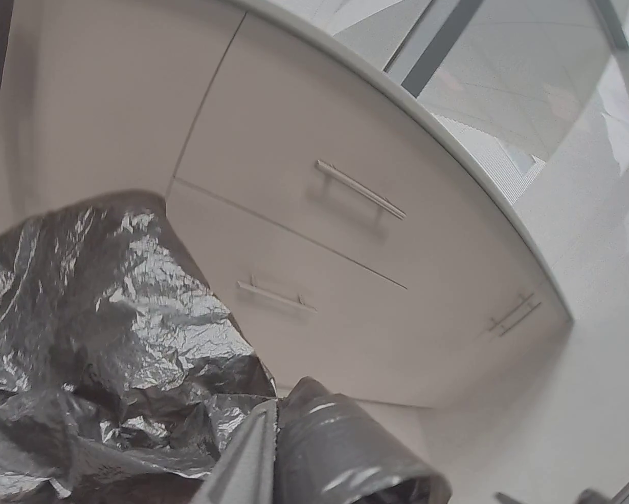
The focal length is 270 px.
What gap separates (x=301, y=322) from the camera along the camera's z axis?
1.731ft

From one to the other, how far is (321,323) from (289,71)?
44.3 centimetres

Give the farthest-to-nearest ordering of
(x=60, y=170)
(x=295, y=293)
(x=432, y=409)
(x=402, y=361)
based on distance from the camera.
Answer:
(x=432, y=409), (x=402, y=361), (x=295, y=293), (x=60, y=170)

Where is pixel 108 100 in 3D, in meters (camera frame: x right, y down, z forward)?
(-0.237, -0.189, 0.235)

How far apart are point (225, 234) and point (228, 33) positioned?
0.860ft

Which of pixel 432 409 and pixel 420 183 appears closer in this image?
pixel 420 183

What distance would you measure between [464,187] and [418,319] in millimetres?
314

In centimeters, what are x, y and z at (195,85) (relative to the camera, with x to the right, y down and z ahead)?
(-12.7, -19.1, 25.3)

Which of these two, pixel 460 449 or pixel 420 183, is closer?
pixel 420 183

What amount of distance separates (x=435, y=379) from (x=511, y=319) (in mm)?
327

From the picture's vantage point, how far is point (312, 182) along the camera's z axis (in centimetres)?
35.1

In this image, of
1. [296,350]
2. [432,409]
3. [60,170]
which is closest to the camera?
[60,170]

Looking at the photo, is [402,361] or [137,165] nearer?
[137,165]

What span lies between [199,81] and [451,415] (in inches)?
53.22

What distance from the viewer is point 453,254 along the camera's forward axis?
1.537 feet

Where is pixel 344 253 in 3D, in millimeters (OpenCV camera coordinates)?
(49, 2, 432)

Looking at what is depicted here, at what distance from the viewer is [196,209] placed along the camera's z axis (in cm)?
34.5

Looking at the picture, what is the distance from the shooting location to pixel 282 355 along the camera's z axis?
23.44 inches

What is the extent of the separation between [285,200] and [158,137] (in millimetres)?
184

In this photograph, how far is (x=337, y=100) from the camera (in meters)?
0.29

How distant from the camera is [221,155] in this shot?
1.013ft

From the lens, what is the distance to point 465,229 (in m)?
0.44

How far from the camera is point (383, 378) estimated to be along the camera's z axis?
746 millimetres
